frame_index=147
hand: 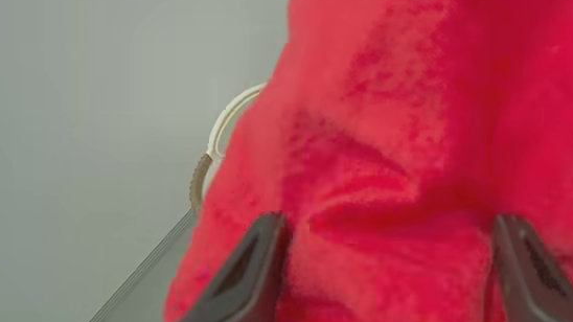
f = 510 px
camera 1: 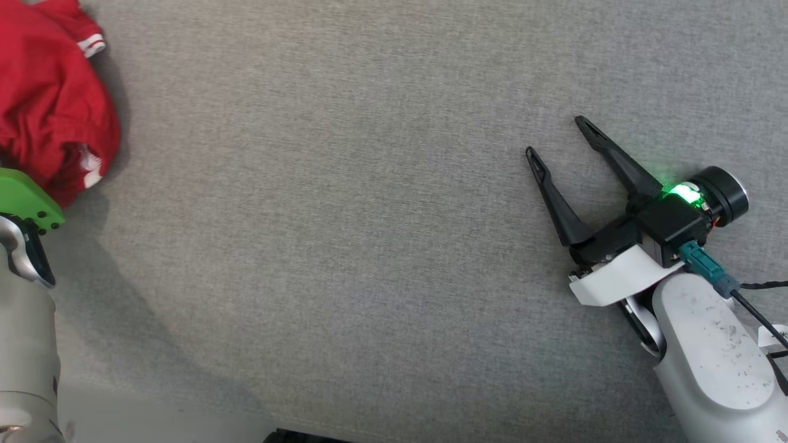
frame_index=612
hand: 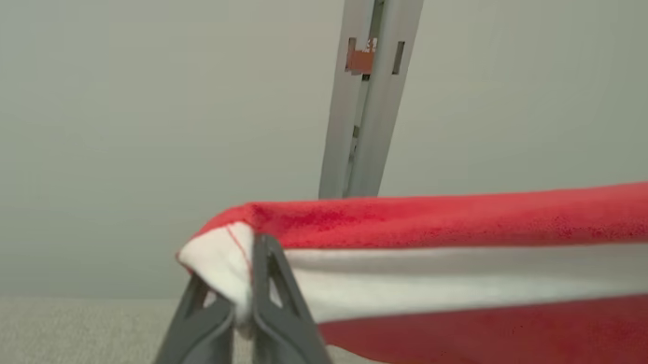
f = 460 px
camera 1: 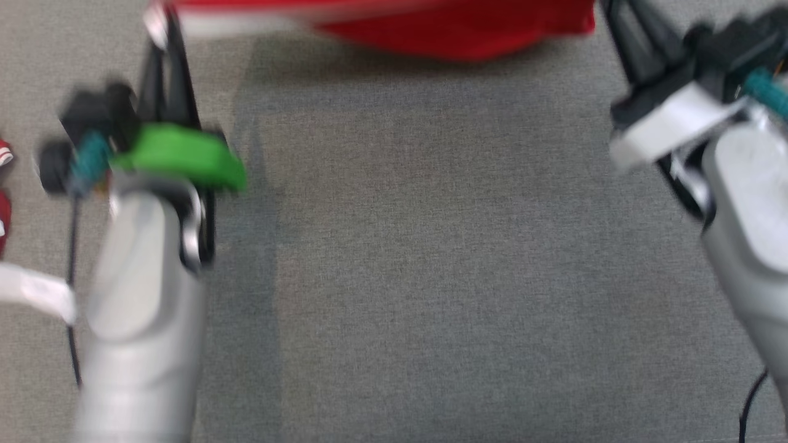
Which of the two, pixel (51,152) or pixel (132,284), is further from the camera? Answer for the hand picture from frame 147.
Pixel (132,284).
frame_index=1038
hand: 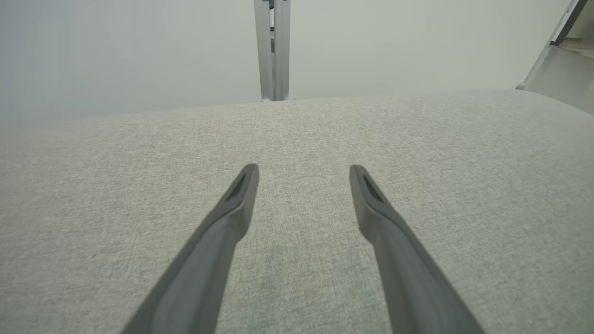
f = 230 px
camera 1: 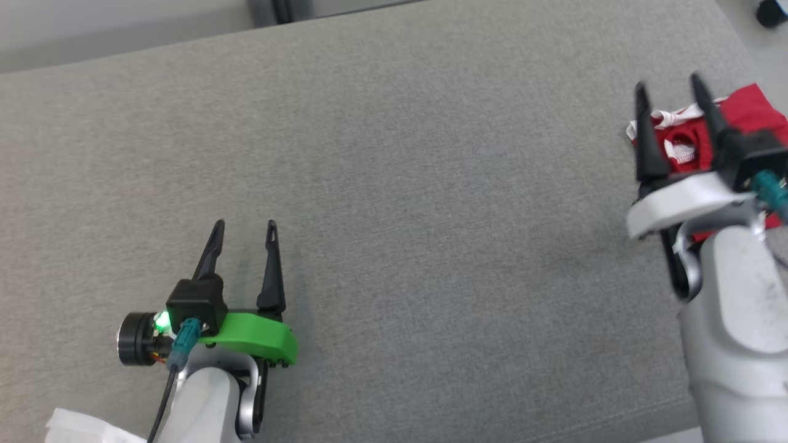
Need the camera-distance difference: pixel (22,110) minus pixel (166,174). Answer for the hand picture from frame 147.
-9.7 centimeters.
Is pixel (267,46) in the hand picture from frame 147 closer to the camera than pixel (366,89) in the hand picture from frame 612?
No.
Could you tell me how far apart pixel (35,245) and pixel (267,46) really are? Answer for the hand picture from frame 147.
33.1 centimeters.
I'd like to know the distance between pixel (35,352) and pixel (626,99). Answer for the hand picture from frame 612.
63.5 centimeters.
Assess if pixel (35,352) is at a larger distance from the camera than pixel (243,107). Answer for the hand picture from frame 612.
No.
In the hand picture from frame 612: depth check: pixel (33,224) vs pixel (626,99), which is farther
Pixel (626,99).
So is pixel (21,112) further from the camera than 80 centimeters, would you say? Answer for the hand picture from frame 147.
No.
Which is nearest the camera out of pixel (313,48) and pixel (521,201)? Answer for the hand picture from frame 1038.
Pixel (521,201).
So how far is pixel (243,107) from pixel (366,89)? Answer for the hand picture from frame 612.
13.3 centimeters.
